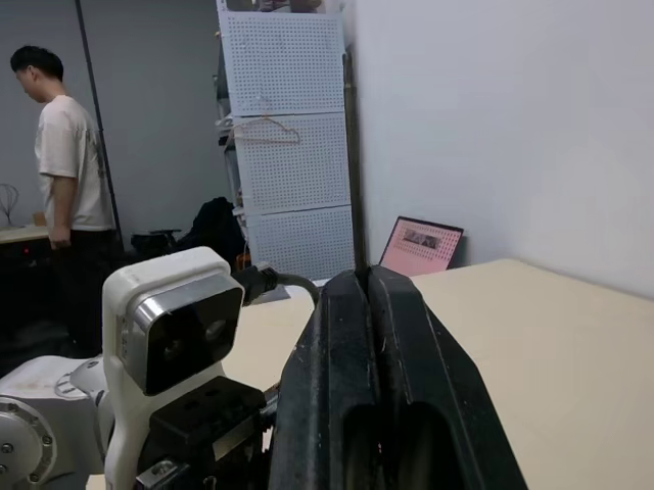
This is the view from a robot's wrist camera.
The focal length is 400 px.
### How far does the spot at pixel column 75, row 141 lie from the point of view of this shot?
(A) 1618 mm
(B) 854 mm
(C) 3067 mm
A

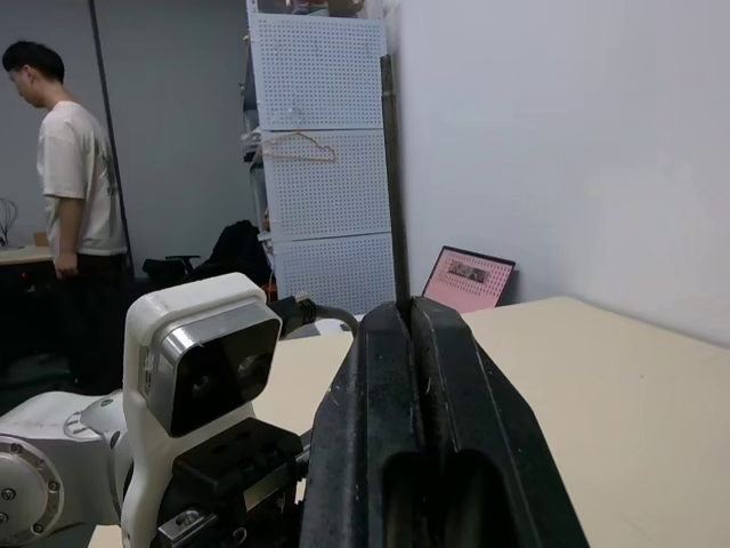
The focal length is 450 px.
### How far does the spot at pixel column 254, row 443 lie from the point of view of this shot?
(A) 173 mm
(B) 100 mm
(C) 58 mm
A

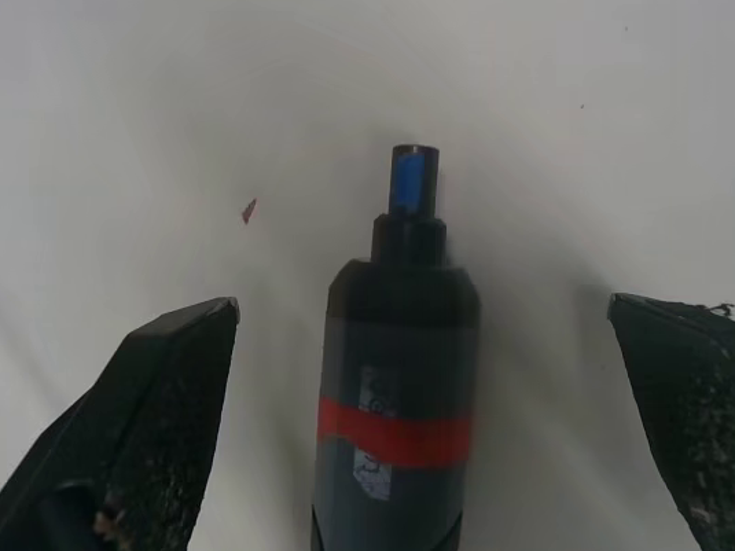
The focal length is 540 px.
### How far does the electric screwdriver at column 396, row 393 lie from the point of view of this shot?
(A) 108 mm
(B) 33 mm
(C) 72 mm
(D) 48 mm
A

